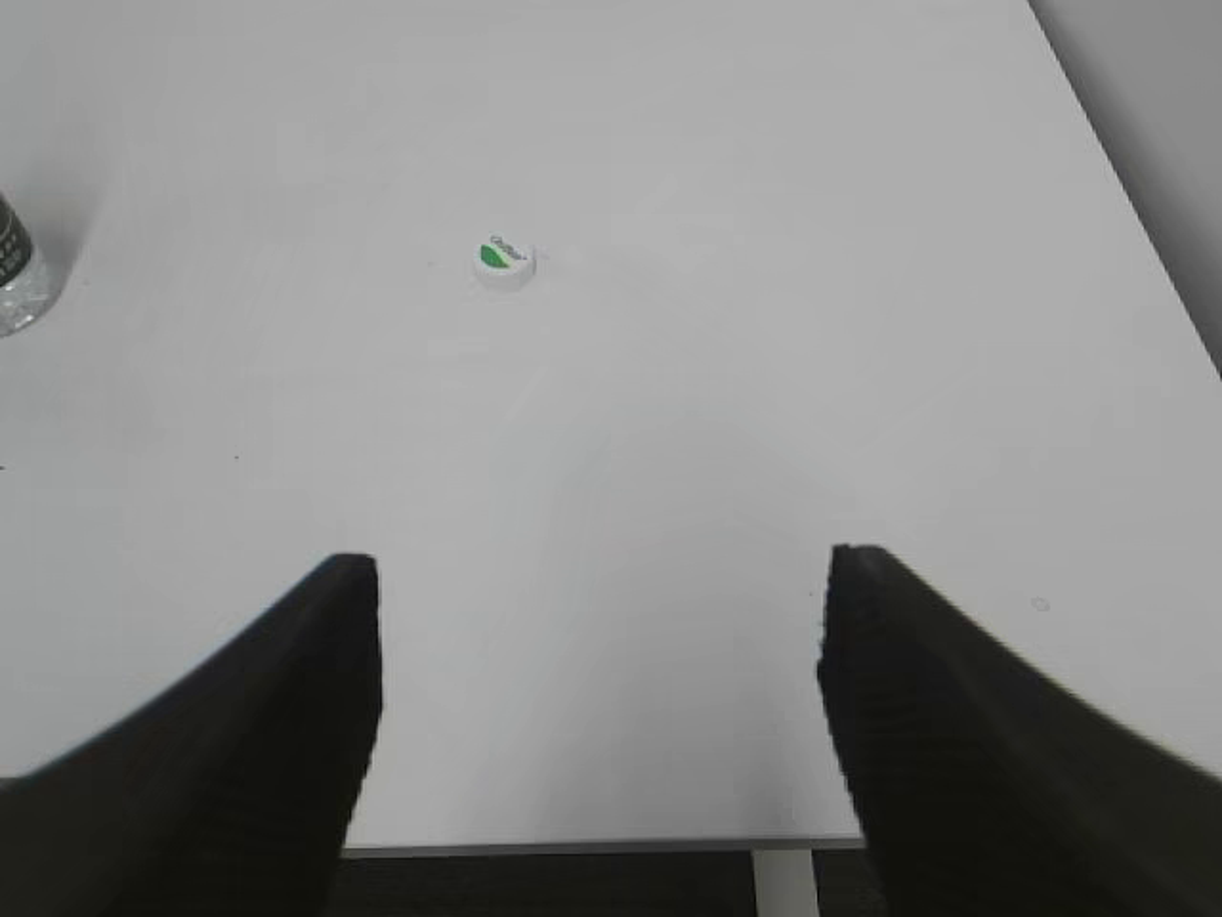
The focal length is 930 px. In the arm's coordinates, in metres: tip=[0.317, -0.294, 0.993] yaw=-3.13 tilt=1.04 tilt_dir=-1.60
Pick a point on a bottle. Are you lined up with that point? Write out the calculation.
Bottle: pixel (27, 291)
Going straight down, the gripper lands at: (558, 901)
Gap right in the image ~ -0.251 m
Gap up in the image ~ 0.262 m
Image right, in the arm's axes = (cos(yaw), sin(yaw)) = (cos(-3.13), sin(-3.13)) = (-1.000, -0.012)
Image up, in the arm's axes = (-sin(yaw), cos(yaw)) = (0.012, -1.000)
Move = gap right * image right + gap up * image up = -0.251 * (-1.000, -0.012) + 0.262 * (0.012, -1.000) = (0.254, -0.259) m
New position = tip + move = (0.317, -0.294) + (0.254, -0.259) = (0.571, -0.553) m
Distance to move = sqrt(0.254**2 + (-0.259)**2) = 0.363 m
Lined up (within 0.02 m)? 0.363 >= 0.02, so no
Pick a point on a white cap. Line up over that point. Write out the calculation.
White cap: pixel (503, 262)
Going straight down, the gripper lands at: (558, 901)
Gap right in the image ~ -0.031 m
Gap up in the image ~ 0.284 m
Image right, in the arm's axes = (cos(yaw), sin(yaw)) = (cos(-3.13), sin(-3.13)) = (-1.000, -0.012)
Image up, in the arm's axes = (-sin(yaw), cos(yaw)) = (0.012, -1.000)
Move = gap right * image right + gap up * image up = -0.031 * (-1.000, -0.012) + 0.284 * (0.012, -1.000) = (0.034, -0.284) m
New position = tip + move = (0.317, -0.294) + (0.034, -0.284) = (0.351, -0.578) m
Distance to move = sqrt(0.034**2 + (-0.284)**2) = 0.286 m
Lined up before the move (within 0.02 m)? 0.286 >= 0.02, so no
